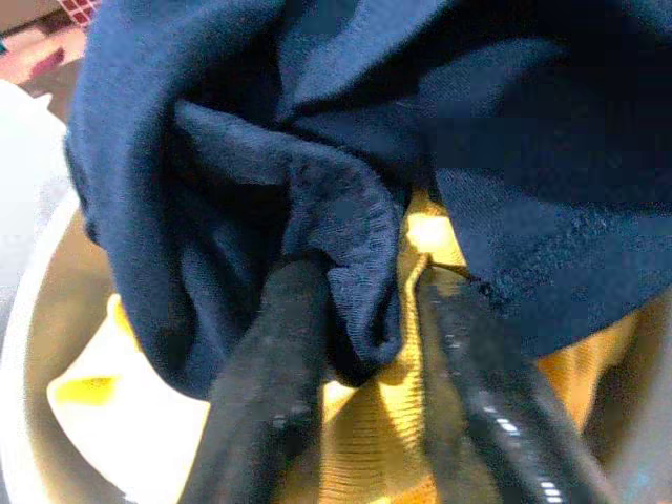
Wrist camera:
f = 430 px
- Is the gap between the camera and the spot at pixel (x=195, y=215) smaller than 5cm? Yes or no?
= no
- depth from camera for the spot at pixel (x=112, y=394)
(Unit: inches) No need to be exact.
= 7
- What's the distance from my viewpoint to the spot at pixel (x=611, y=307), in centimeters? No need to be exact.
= 8
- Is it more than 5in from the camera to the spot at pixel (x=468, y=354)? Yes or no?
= no
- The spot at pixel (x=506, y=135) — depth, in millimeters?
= 85
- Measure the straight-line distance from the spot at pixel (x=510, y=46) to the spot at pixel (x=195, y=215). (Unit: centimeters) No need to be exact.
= 7
